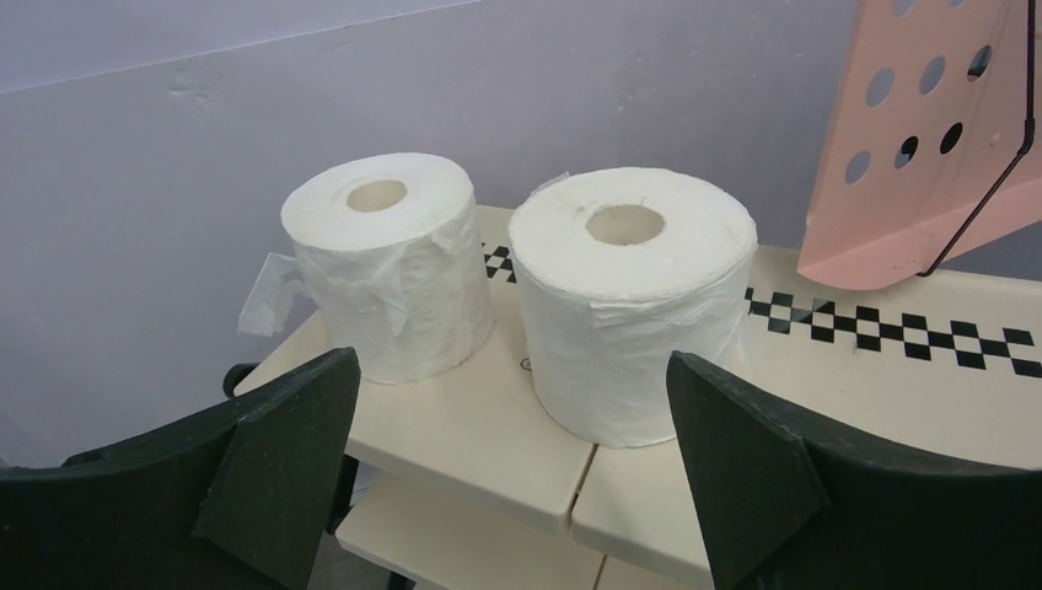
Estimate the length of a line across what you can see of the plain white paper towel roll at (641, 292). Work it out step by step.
True span ≈ 14.5 cm
Edges: (621, 168), (666, 439)
Span in the image = √((666 - 621)² + (439 - 168)²) = 275 px
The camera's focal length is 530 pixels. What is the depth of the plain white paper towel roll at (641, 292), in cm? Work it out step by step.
Depth = focal length · true span / span in the image = 530 · 14.5 / 275 = 27.9 cm
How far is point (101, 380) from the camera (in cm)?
55.5
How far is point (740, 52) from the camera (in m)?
0.57
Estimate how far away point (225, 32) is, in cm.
42.8
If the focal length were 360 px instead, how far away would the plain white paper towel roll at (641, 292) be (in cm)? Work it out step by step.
Depth = focal length · true span / span in the image = 360 · 14.5 / 275 = 19.0 cm
